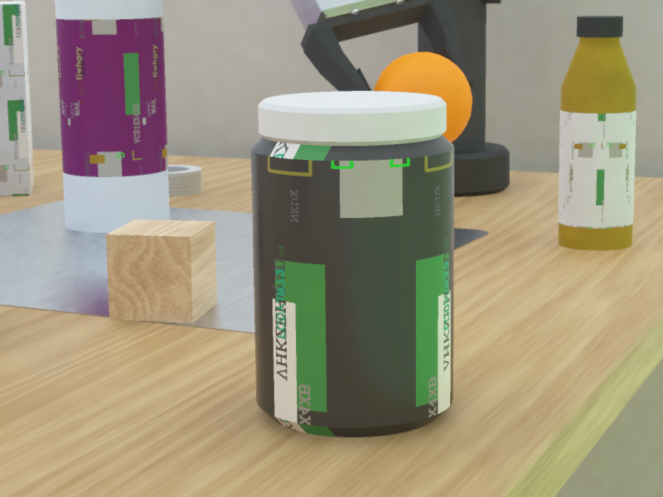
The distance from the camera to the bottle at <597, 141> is 98.6 centimeters.
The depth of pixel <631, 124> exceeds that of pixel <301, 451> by 38.9 centimeters.
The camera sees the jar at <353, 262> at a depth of 60.1 centimeters.
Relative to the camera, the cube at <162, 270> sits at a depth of 81.1 centimeters.
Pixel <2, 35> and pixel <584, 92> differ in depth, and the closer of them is pixel <584, 92>.
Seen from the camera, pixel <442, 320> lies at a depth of 62.7 centimeters.
